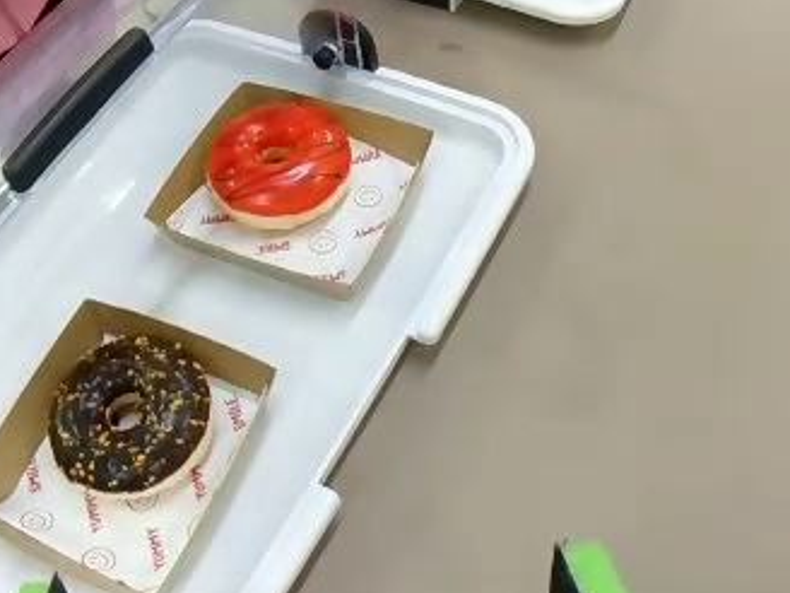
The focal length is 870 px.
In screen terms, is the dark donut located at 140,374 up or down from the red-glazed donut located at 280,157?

Down.

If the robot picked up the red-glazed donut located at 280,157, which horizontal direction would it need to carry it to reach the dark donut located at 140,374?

Left.

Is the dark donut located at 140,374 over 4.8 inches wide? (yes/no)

No.

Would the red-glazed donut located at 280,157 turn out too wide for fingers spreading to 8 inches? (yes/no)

No.

